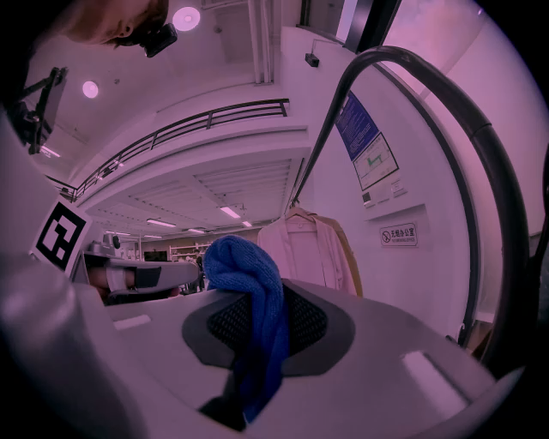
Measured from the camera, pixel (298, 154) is 1.60 m away.
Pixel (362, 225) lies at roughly 0.78 m from the camera.
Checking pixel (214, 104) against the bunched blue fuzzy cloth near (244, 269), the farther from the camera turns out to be pixel (214, 104).
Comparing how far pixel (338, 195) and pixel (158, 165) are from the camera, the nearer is pixel (338, 195).
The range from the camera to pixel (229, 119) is 1.78 m.
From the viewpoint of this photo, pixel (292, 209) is 0.76 m away.
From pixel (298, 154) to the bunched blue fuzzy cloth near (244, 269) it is 1.78 m.
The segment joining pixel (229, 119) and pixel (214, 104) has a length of 0.67 m.
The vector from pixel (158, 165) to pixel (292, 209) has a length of 1.99 m.
